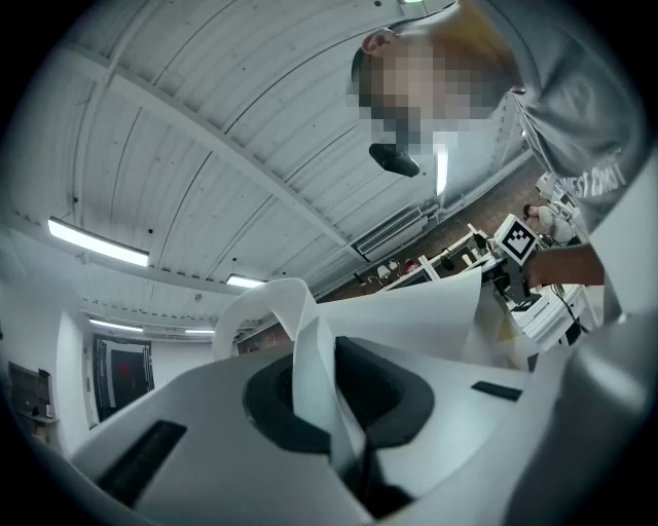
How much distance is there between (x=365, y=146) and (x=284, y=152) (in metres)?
0.866

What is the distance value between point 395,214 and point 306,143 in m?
1.802

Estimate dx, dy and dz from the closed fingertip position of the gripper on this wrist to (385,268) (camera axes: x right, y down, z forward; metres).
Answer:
(0.909, 0.026, 2.530)

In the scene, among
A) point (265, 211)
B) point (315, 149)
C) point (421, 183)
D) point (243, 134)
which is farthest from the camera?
point (421, 183)

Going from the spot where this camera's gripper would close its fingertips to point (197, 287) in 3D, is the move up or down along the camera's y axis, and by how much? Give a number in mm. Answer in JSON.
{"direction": "down", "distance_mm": 312}

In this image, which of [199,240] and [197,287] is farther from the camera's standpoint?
[197,287]

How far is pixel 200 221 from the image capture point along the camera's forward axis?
55.87 inches

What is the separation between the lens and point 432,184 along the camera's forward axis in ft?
7.136

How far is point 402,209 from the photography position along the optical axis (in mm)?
2418

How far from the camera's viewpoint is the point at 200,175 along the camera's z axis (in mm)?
1069

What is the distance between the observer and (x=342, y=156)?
147.3 cm

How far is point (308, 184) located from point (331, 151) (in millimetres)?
432

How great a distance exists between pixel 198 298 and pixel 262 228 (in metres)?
2.256

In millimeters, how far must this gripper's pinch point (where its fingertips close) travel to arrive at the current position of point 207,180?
1789

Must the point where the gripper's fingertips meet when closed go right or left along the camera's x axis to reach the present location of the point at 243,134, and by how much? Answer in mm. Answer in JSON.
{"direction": "left", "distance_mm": 750}

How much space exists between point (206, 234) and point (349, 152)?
6.292ft

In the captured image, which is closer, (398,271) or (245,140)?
(245,140)

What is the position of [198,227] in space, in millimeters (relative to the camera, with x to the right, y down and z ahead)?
(-1555, -427, 1463)

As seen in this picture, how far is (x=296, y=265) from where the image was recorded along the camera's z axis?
289.7 centimetres

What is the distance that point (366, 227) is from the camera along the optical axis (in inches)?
106.06

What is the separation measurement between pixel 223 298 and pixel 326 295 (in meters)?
2.411

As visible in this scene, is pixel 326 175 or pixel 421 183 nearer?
pixel 326 175

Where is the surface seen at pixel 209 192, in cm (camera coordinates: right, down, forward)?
(-123.0, -71.6, 123.4)

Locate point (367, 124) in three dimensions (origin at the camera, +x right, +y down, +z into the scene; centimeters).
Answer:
(35.0, -140.1, 123.2)

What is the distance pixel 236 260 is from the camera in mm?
2151

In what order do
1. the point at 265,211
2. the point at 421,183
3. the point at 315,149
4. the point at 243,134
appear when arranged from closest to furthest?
the point at 243,134, the point at 315,149, the point at 265,211, the point at 421,183

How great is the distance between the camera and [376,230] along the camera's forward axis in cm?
262.1
